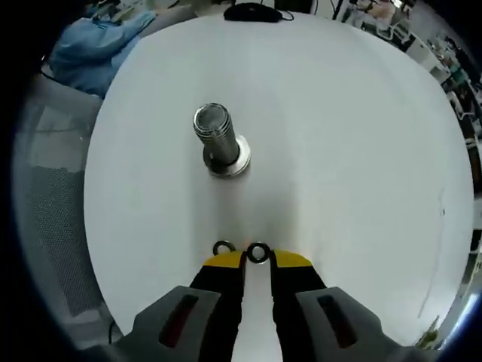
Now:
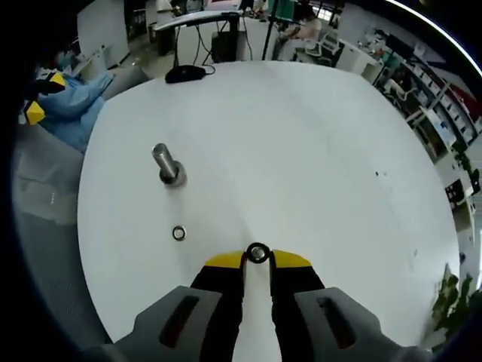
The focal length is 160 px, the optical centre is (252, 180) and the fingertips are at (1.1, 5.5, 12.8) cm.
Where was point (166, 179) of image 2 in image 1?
[213, 162]
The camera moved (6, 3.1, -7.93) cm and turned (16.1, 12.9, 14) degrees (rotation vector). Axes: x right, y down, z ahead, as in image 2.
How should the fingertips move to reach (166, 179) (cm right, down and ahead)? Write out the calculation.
Same point in image 1: (213, 162)
Lens distortion: small
Without the rotation = (213, 162) rotated by (-16.1, -12.9, -14) degrees = (173, 223)
Disparity in y = 223 - 179 = 44 px
Pixels from centre = 223 - 180 = 43 px
Depth = (focal length × move down - pixels from centre × move ahead) / disparity = (160 × 3.1 - 43 × (-7.93)) / 44 = (496 - (-340.99)) / 44 = 836.99 / 44 = 19.0 cm
Right of the camera ≈ -11.4 cm
Down from the camera ≈ -0.2 cm
From the fingertips = (right, down, depth) - fingertips = (-11.4, -0.2, 19.0) - (1.1, 5.5, 12.8) = (-12.5, -5.7, 6.2) cm
Would closing now pinch that exact spot? no
